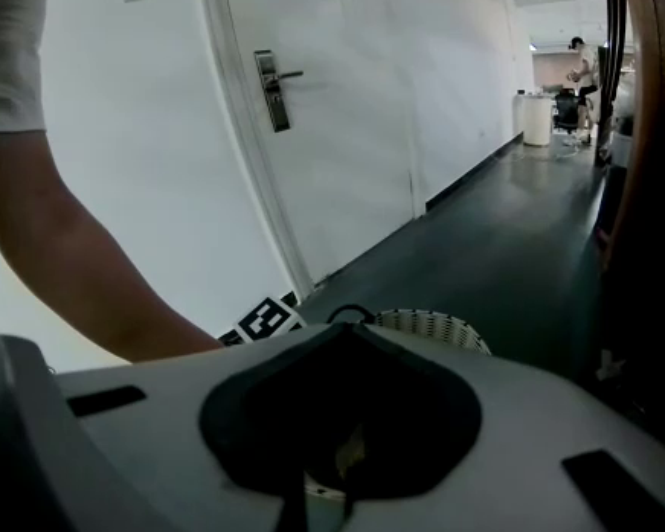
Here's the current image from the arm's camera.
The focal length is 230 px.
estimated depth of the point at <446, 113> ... 134 cm
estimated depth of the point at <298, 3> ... 57 cm
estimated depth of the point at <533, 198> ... 136 cm
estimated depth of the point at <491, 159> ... 207 cm
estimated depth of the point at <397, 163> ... 125 cm
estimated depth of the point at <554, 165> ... 166 cm
